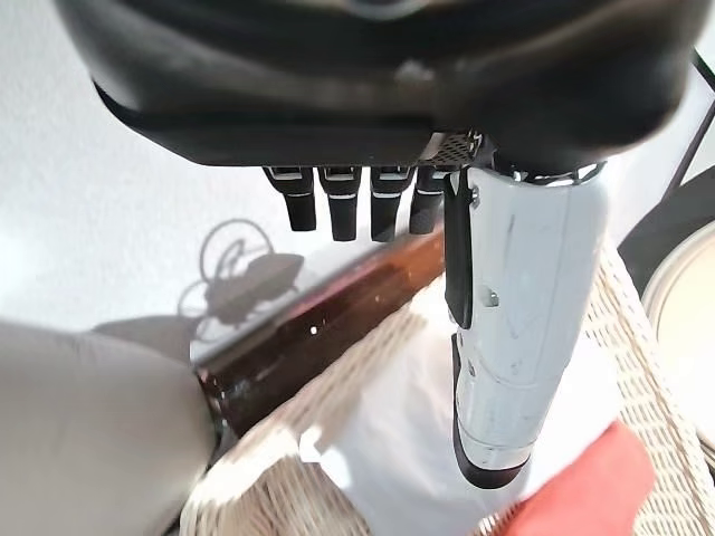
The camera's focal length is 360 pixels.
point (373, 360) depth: 19.1 cm
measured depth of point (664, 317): 38.7 cm
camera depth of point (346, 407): 18.2 cm
